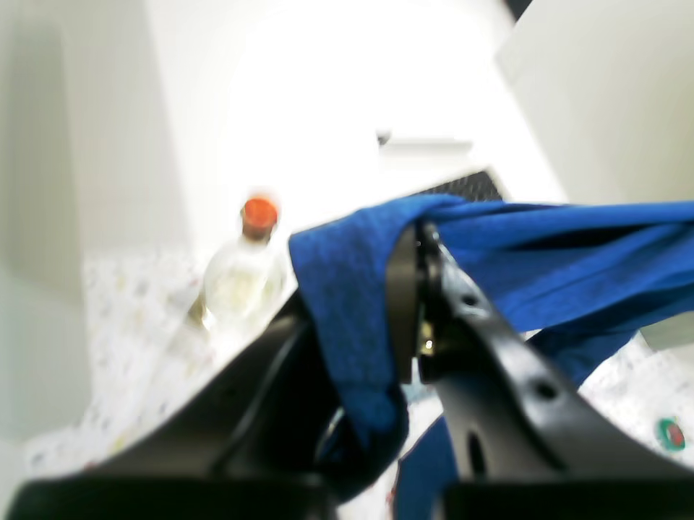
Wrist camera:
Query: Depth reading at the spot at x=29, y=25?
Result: Roughly 63.3 cm
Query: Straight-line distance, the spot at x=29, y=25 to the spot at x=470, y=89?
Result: Roughly 76.6 cm
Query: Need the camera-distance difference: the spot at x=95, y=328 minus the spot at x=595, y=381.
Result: Roughly -18.3 cm
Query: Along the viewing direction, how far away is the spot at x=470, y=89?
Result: Roughly 83.7 cm
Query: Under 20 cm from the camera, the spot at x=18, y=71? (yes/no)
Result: No
